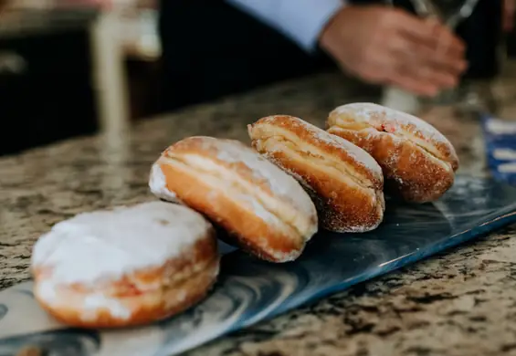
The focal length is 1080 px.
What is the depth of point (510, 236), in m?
0.65
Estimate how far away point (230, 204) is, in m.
0.56
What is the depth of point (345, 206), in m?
0.61
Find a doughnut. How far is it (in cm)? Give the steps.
Position in the image: (124, 265)
Opposite edges: (35, 281), (215, 248)
Span in pixels = √((215 - 35)² + (281 - 248)²) = 183 px
Real span ≈ 8.8 cm
Depth = focal length · real span / span in pixels = 1080 · 8.8 / 183 = 51.9 cm
